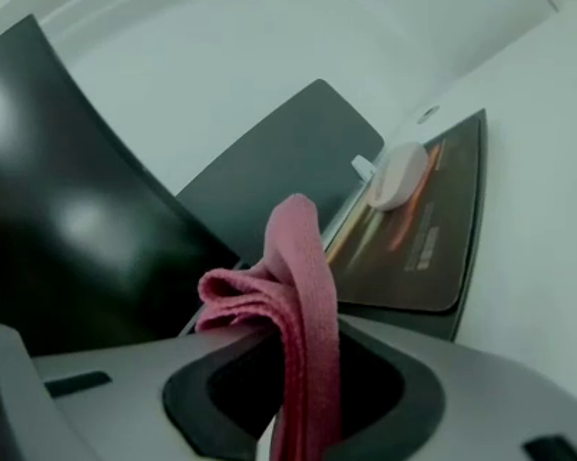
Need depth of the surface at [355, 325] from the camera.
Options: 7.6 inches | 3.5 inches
3.5 inches
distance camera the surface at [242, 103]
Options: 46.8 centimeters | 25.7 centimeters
46.8 centimeters
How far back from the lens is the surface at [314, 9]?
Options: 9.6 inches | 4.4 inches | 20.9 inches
20.9 inches
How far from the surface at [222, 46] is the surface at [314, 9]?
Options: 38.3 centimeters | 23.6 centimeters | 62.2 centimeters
38.3 centimeters
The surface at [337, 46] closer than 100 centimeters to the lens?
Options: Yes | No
Yes
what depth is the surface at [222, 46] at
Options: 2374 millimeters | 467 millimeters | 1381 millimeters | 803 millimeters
467 millimeters
